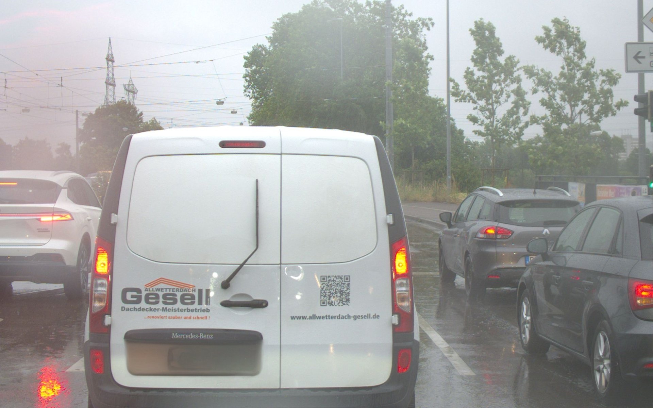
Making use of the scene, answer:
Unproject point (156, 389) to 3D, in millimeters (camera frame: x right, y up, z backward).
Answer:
(-823, -923, -5722)

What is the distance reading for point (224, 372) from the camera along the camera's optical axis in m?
5.74

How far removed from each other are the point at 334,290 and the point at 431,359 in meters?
0.60

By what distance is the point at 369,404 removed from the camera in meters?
5.80

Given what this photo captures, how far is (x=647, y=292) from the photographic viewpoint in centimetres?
740

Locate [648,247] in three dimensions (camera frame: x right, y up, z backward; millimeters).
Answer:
(2040, -294, -7331)

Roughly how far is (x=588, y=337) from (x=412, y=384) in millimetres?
2152

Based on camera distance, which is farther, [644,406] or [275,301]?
[644,406]

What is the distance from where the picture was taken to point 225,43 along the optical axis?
576cm

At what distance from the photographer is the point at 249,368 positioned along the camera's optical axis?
572cm

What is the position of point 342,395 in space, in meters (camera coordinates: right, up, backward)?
(0.09, -0.96, -5.77)

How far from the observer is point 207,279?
18.9 feet

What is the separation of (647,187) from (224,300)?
82.3 feet

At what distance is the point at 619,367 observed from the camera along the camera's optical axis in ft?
25.2

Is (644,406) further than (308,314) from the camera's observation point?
Yes

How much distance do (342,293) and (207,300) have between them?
0.67m

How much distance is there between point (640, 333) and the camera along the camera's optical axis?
733 cm

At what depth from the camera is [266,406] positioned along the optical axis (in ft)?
18.7

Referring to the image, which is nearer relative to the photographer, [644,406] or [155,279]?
[155,279]

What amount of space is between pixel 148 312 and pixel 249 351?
54cm

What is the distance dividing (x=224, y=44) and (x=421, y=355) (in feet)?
5.95
